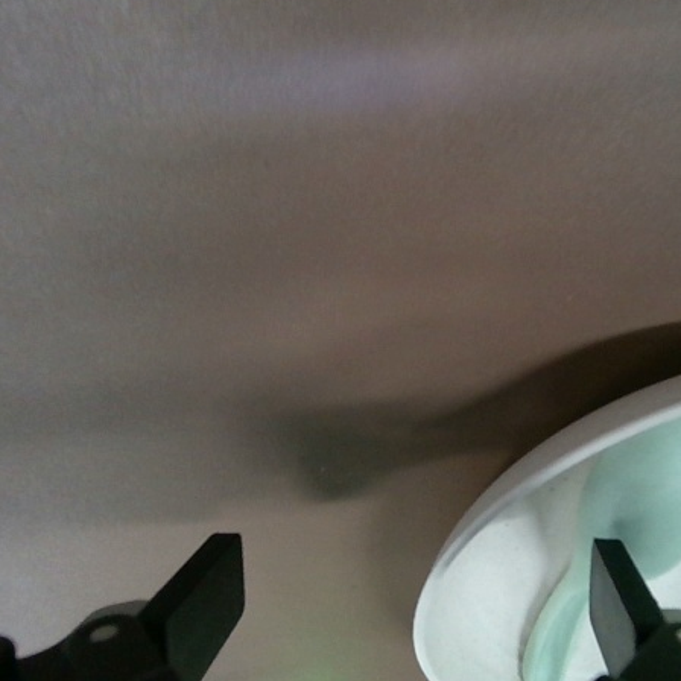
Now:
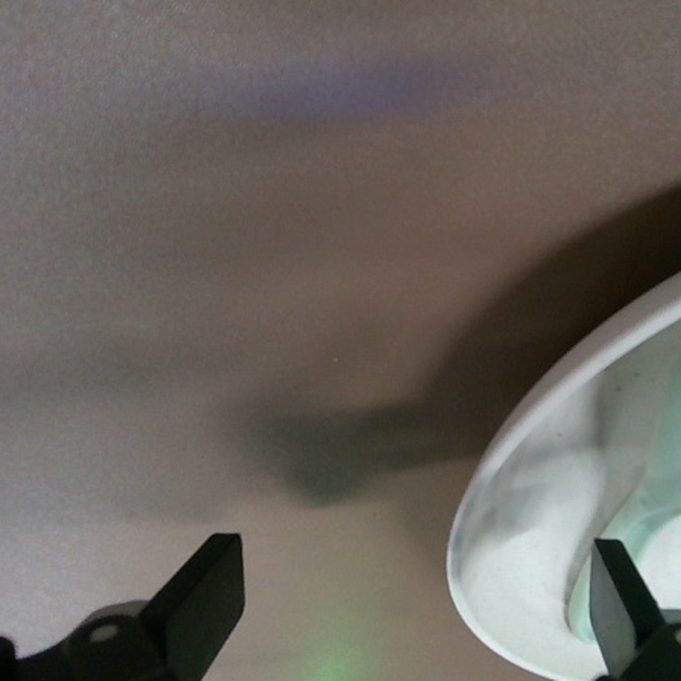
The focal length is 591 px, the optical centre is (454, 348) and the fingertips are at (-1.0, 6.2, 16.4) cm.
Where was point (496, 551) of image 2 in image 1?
[456, 617]
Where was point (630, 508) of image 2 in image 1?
[567, 582]
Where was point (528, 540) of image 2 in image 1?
[484, 607]
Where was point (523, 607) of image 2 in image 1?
[481, 665]
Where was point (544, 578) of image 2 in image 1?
[500, 639]
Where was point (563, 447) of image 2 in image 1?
[510, 534]
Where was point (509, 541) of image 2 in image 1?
[468, 609]
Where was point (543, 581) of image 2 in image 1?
[498, 642]
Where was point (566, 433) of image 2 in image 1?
[511, 524]
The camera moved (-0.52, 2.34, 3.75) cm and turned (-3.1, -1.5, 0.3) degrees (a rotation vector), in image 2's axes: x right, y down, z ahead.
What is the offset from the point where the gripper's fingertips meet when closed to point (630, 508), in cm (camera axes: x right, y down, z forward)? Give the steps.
In image 1: (567, 582)
Lens distortion: small
With the camera's turn undone = (567, 582) rotated by (3.1, 1.5, -0.3) degrees = (582, 546)
Disparity in x = 582 - 630 = -48 px
Pixels from centre = 582 - 454 = 128 px
Depth = (focal length * move right - pixels from centre * move ahead) / disparity = (591 * (-0.52) - 128 * 3.75) / (-48) = (-307.32 - 480) / (-48) = -787.32 / (-48) = 16.4 cm
Right of the camera = (x - centre x) * depth / focal length = (630 - 454) * 16.4 / 591 = 4.9 cm
Down from the camera = (y - centre y) * depth / focal length = (508 - 348) * 16.4 / 591 = 4.4 cm
Offset = (right, down, depth) - fingertips = (4.9, 4.4, 16.4) - (-1.0, 6.2, 16.4) = (5.9, -1.8, 0.0) cm
Between the fingers? no
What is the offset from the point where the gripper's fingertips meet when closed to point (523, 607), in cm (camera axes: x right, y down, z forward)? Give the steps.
In image 1: (481, 665)
Lens distortion: small
With the camera's turn undone = (481, 665) rotated by (3.1, 1.5, -0.3) degrees = (497, 625)
Disparity in x = 497 - 523 = -26 px
Pixels from centre = 497 - 454 = 43 px
Depth = (focal length * move right - pixels from centre * move ahead) / disparity = (591 * (-0.52) - 43 * 3.75) / (-26) = (-307.32 - 161.25) / (-26) = -468.57 / (-26) = 18.0 cm
Right of the camera = (x - centre x) * depth / focal length = (523 - 454) * 18.0 / 591 = 2.1 cm
Down from the camera = (y - centre y) * depth / focal length = (607 - 348) * 18.0 / 591 = 7.9 cm
Offset = (right, down, depth) - fingertips = (2.1, 7.9, 18.0) - (-1.0, 6.2, 16.4) = (3.1, 1.7, 1.6) cm
Between the fingers? no
